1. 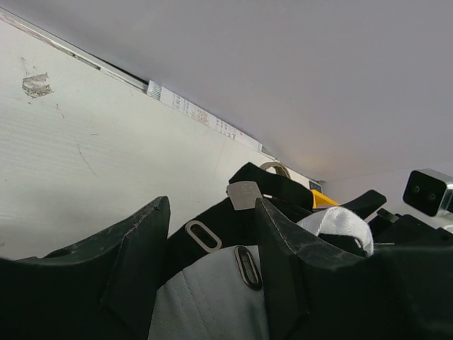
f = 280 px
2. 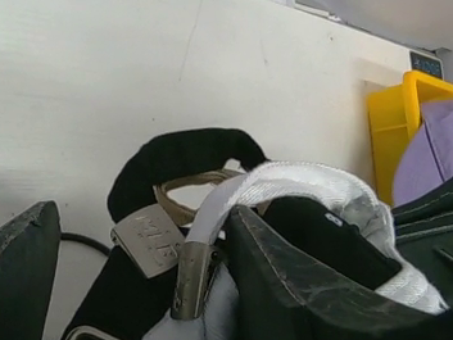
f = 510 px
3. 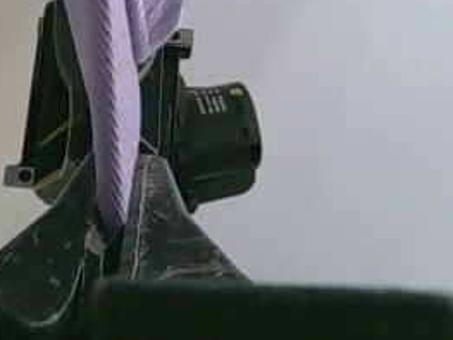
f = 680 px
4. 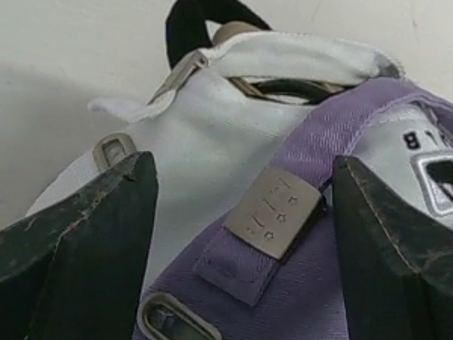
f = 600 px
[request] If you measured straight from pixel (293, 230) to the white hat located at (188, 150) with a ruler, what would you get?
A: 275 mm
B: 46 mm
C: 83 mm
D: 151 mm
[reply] B
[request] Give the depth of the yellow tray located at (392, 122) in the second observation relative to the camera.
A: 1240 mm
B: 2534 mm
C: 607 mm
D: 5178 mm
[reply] C
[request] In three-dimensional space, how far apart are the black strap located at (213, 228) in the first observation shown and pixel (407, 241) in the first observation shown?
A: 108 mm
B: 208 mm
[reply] B
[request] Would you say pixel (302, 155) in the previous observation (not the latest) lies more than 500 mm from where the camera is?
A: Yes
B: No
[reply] A
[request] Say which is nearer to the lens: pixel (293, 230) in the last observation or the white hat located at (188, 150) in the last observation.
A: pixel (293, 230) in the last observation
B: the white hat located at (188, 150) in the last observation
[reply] A
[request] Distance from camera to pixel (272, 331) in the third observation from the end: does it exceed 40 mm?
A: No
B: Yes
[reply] B
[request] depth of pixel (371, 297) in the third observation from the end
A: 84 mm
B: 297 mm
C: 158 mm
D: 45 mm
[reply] A
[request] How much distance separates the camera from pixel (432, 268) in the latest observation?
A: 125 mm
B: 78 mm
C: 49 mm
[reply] B
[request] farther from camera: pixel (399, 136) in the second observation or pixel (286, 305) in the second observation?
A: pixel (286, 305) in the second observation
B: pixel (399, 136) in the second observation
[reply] B
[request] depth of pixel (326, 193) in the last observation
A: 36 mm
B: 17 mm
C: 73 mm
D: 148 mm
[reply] D
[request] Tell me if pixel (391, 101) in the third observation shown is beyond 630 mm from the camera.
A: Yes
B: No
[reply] A
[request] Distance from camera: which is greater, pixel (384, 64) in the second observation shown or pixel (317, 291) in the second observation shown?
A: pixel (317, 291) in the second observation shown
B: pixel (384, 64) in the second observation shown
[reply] B
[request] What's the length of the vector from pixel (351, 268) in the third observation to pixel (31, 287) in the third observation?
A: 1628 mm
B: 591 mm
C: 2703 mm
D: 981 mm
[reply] D
